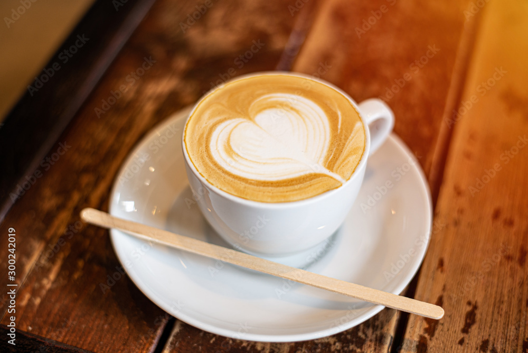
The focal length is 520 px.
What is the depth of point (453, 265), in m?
0.269
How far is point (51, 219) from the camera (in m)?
0.298
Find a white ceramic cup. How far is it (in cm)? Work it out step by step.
Position in the image: (292, 214)
Edges: (222, 237), (393, 124)
Apparent size = √((393 − 222)² + (237 − 124)²) = 205 px
Real size ≈ 9.5 cm
Distance = focal length × real size ÷ apparent size = 520 × 9.5 ÷ 205 = 24.1 cm
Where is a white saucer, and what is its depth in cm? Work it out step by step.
Position in the image: (252, 293)
Edges: (112, 240), (424, 253)
Apparent size = √((424 − 112)² + (253 − 240)²) = 312 px
Real size ≈ 15.7 cm
Distance = focal length × real size ÷ apparent size = 520 × 15.7 ÷ 312 = 26.2 cm
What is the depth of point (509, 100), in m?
0.341
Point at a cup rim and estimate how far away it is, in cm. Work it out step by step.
Position in the image: (289, 202)
Edges: (183, 153), (370, 140)
Apparent size = √((370 − 183)² + (153 − 140)²) = 187 px
Real size ≈ 8.3 cm
Distance = focal length × real size ÷ apparent size = 520 × 8.3 ÷ 187 = 23.1 cm
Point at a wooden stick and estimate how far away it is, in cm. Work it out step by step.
Position in the image: (260, 263)
Edges: (81, 213), (442, 314)
Apparent size = √((442 − 81)² + (314 − 213)²) = 375 px
Real size ≈ 18.1 cm
Distance = focal length × real size ÷ apparent size = 520 × 18.1 ÷ 375 = 25.1 cm
